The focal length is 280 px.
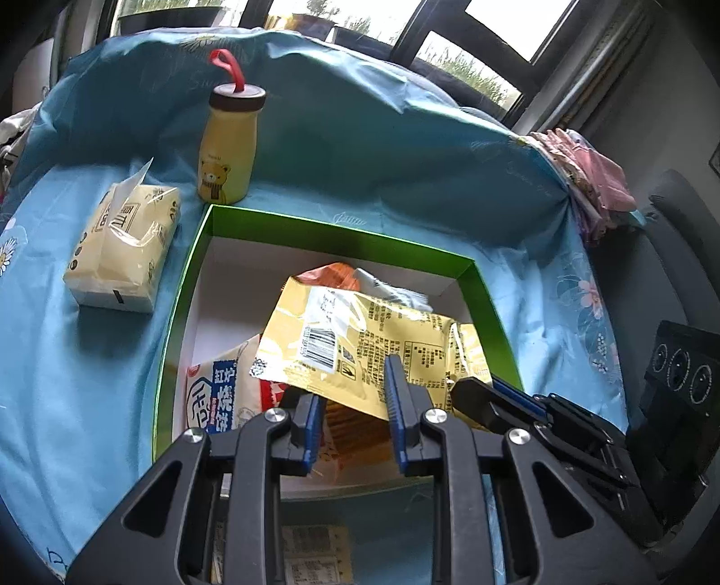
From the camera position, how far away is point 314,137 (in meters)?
0.349

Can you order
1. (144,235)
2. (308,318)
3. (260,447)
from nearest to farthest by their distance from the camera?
(260,447) < (308,318) < (144,235)

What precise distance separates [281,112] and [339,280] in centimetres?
28.8

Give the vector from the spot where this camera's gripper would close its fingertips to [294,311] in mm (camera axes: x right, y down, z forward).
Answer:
(-32, -27, -1)

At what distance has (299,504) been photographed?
15.3 centimetres

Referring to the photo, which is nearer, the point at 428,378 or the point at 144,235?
the point at 428,378

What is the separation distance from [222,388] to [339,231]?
0.515ft

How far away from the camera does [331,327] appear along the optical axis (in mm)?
126

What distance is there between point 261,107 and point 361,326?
0.834ft

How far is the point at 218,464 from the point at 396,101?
467 mm

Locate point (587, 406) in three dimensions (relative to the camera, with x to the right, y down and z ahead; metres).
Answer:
(0.424, 0.212, 0.357)

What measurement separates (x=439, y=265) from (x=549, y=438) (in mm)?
221

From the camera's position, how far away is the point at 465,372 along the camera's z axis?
13.4 cm

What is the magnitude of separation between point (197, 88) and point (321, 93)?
18.7cm

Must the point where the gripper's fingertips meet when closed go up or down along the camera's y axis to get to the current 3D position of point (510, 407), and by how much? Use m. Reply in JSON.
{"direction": "down", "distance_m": 0.019}

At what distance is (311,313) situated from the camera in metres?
0.131

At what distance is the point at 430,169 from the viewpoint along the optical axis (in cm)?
41.8

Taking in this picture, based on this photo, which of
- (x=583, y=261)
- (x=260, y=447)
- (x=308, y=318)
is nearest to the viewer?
(x=260, y=447)

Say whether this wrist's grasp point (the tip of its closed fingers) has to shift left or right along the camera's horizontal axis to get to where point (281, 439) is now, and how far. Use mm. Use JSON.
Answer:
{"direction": "left", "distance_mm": 24}

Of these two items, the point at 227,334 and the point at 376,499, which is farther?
the point at 227,334

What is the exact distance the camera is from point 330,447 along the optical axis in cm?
14.9

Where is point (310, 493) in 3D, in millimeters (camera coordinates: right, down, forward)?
(-26, 100, 110)

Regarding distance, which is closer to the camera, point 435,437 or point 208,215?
point 435,437

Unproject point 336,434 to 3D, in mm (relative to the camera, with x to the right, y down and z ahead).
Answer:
(-16, 85, 153)

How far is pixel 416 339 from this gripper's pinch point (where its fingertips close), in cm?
3.2

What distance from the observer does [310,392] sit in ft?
0.303

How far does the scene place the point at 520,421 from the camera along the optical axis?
10.3 cm
